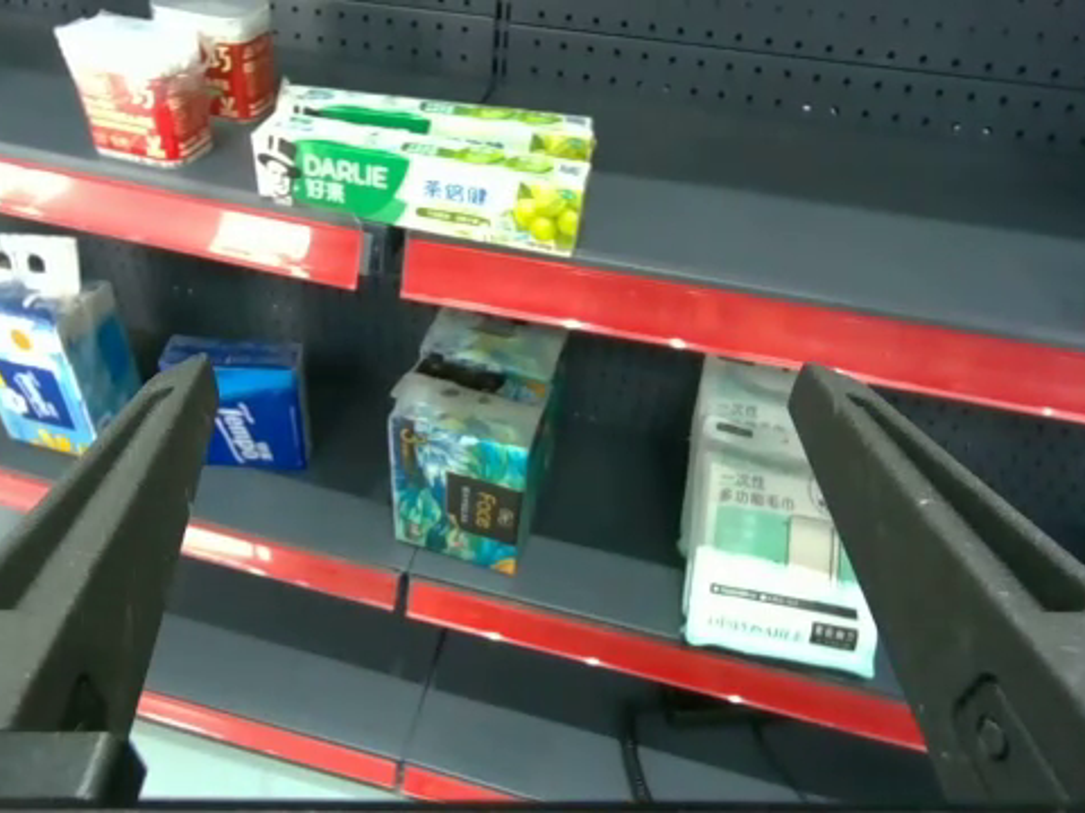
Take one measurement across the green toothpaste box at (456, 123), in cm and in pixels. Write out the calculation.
Real size ≈ 22.0 cm
Edge pixels: (278, 103), (593, 139)
Apparent size = √((593 - 278)² + (139 - 103)²) = 317 px
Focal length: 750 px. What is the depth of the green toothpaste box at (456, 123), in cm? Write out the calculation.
Depth = focal length × real size / apparent size = 750 × 22.0 / 317 = 52.1 cm
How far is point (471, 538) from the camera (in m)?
0.754
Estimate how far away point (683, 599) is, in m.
0.760
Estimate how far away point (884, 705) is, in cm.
69.2
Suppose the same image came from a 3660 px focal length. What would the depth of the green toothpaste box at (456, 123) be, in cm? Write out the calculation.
Depth = focal length × real size / apparent size = 3660 × 22.0 / 317 = 254.0 cm
